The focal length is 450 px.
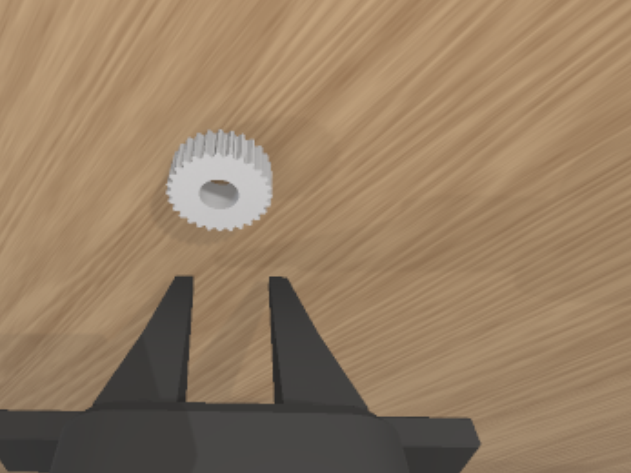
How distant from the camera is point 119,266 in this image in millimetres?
143

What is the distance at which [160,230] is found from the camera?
0.433 feet

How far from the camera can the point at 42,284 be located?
14.7 centimetres

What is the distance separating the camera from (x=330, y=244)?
0.468ft

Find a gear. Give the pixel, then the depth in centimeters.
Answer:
[219,197], 11.7 centimeters

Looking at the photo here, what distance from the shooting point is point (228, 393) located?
0.692ft

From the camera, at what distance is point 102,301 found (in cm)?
15.6

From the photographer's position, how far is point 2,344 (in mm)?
173
